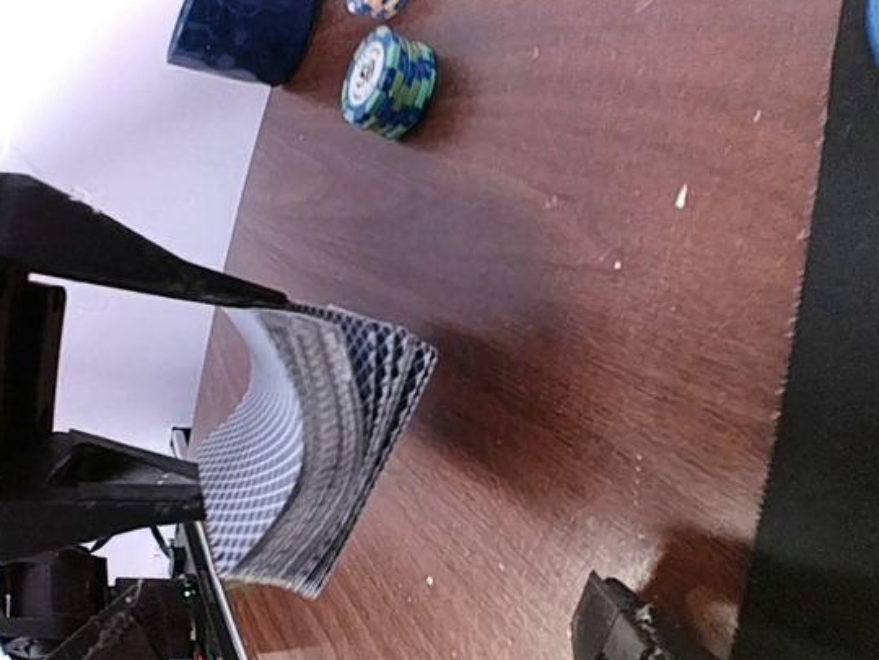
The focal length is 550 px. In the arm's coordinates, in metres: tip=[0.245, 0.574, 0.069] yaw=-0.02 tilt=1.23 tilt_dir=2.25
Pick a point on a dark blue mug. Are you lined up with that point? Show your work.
Dark blue mug: at (248, 17)
Spot straight below the gripper: (558, 591)
Error right in the image ≈ -0.128 m
Error up in the image ≈ 0.316 m
Image right, in the arm's axes = (cos(yaw), sin(yaw)) = (cos(-0.02), sin(-0.02)) = (1.000, -0.020)
Image up, in the arm's axes = (-sin(yaw), cos(yaw)) = (0.020, 1.000)
Move = error right × image right + error up × image up = -0.128 × (1.000, -0.020) + 0.316 × (0.020, 1.000) = (-0.122, 0.319) m
Goal = tip + move = (0.245, 0.574) + (-0.122, 0.319) = (0.123, 0.893) m
Length of the move = √((-0.122)² + 0.319²) = 0.342 m
Lined up (within 0.02 m)? 0.342 ≥ 0.02, so no
